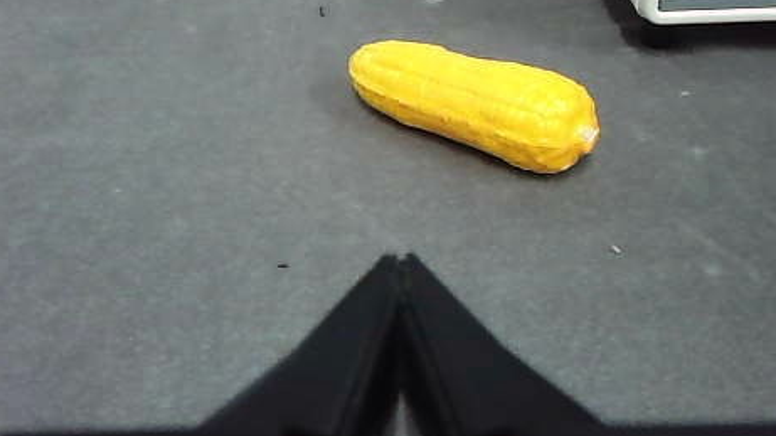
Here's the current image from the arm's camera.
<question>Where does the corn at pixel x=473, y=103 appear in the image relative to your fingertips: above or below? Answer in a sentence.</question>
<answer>In the image, the corn at pixel x=473, y=103 is above the fingertips.</answer>
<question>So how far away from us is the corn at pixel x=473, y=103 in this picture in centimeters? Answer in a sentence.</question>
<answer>It's 34.3 centimetres away.</answer>
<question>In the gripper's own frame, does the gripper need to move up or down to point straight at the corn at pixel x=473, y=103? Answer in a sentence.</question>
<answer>Move down.</answer>
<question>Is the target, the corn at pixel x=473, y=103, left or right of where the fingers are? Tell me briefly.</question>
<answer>Right, I think.</answer>
